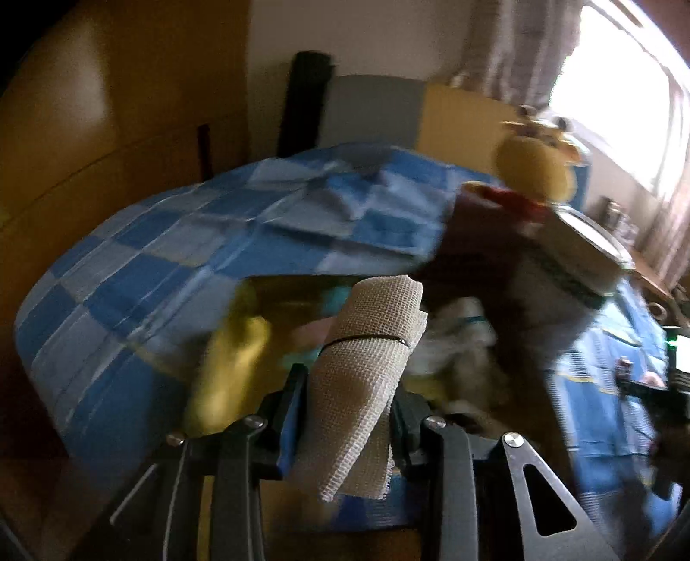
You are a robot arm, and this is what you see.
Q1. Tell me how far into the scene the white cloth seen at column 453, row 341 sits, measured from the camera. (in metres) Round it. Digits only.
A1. 0.22

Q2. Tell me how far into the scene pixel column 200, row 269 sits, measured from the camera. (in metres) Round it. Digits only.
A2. 0.34

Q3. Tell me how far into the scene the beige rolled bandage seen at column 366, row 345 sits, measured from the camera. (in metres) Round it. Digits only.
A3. 0.11

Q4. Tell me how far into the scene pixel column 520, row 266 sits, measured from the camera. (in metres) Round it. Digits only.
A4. 0.25

